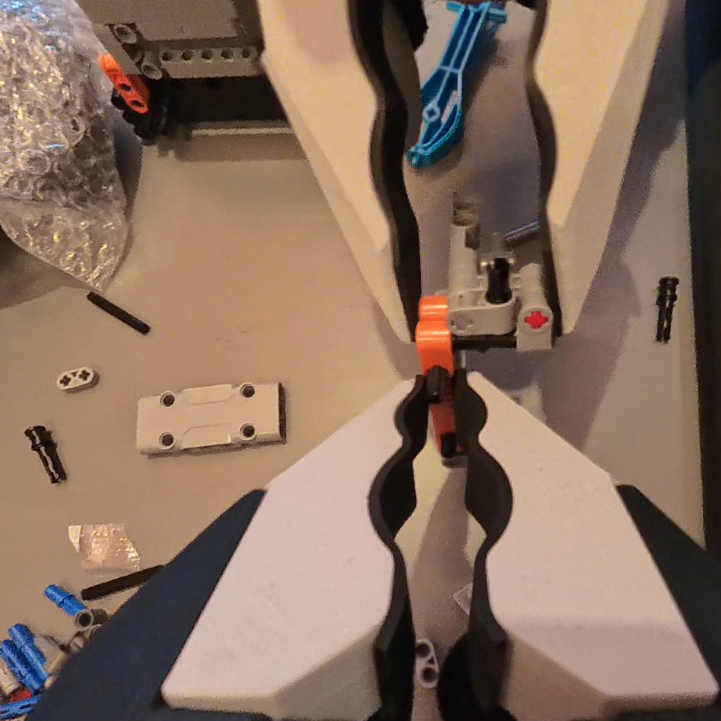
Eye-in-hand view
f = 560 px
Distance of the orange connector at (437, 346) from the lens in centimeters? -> 13.0 centimetres
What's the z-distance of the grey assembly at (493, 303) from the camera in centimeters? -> 12.4 centimetres
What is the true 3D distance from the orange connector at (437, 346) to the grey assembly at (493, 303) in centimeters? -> 1.6 centimetres
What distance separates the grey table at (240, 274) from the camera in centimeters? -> 25.6 centimetres
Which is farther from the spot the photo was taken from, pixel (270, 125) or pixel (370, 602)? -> pixel (270, 125)
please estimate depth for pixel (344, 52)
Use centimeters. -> 11.7 centimetres
